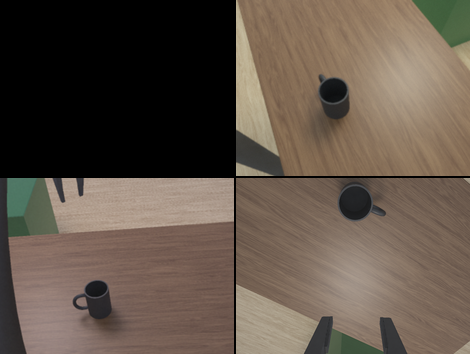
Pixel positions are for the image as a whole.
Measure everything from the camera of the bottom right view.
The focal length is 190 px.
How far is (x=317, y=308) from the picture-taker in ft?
1.843

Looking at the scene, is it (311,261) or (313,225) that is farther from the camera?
(311,261)

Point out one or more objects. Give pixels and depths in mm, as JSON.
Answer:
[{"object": "mug", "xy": [357, 202], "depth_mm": 424}]

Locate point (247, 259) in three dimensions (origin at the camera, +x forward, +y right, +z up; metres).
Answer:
(0.489, -0.273, 0.016)

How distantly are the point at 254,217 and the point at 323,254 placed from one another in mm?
183

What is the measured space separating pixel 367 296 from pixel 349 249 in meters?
0.154

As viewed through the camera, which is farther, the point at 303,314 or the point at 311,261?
the point at 303,314

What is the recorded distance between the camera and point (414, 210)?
0.437 meters

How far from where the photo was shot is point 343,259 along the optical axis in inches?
19.35

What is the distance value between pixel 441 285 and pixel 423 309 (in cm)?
9.1

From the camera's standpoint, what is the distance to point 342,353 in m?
1.257

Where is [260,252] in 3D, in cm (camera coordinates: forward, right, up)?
(48.0, -23.6, 3.3)

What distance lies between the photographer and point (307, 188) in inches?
16.26

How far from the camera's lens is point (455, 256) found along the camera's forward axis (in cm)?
49.1

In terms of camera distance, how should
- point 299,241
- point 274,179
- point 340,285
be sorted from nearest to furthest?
1. point 274,179
2. point 299,241
3. point 340,285

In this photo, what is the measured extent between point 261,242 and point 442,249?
455mm

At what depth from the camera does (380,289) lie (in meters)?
0.534

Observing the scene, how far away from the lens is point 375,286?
1.736ft
